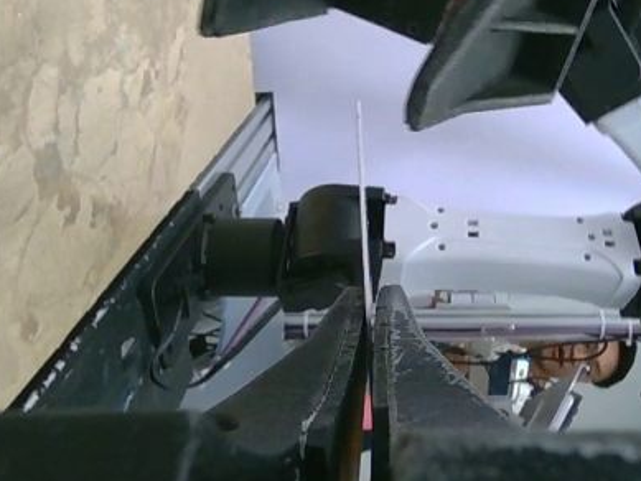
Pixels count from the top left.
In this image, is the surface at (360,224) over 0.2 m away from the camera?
yes

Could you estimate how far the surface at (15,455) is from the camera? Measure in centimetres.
3

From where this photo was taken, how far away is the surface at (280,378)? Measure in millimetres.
92

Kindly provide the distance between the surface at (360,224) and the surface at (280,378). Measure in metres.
0.39

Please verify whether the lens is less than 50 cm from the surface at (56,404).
yes

